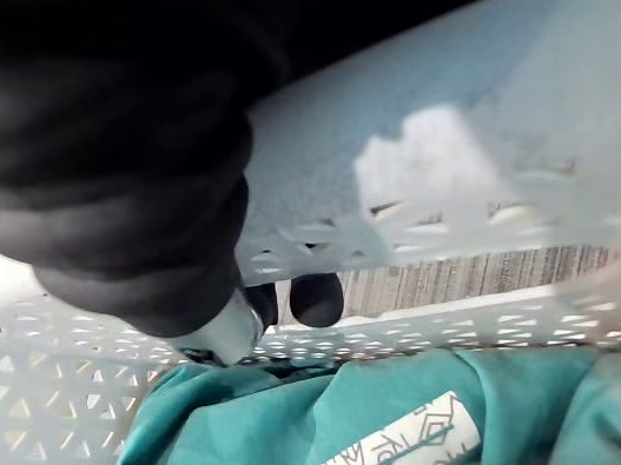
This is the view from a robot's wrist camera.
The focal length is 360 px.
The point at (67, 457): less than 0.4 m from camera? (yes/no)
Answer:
Yes
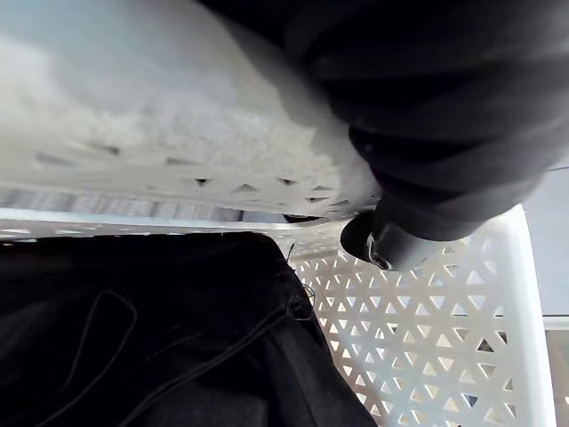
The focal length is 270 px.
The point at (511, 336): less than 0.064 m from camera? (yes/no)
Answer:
No
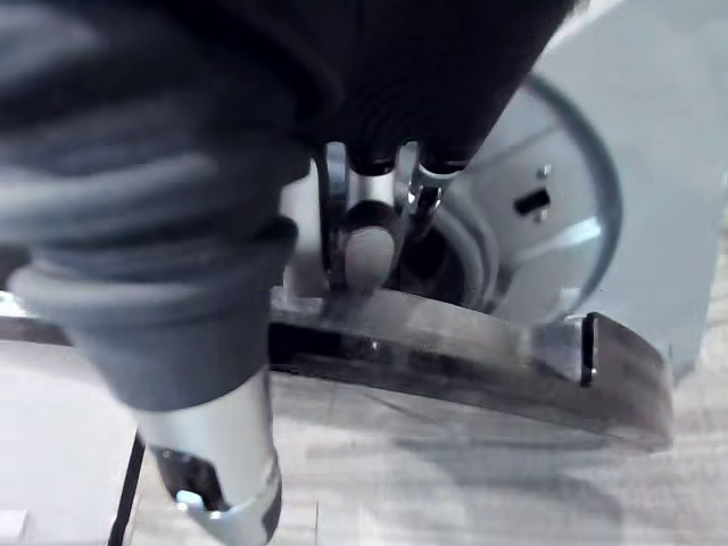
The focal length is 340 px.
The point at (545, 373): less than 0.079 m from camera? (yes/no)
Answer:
No
